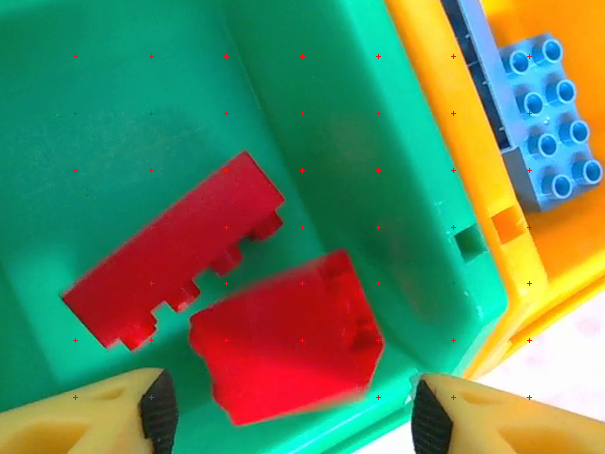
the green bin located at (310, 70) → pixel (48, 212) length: 9.4 cm
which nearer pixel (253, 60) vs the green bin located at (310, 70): the green bin located at (310, 70)
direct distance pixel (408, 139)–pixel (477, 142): 1.6 cm
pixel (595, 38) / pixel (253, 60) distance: 12.4 cm
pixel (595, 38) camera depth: 17.4 cm
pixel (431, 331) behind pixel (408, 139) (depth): 2.5 cm
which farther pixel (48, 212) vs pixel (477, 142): pixel (48, 212)
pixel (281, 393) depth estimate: 12.5 cm
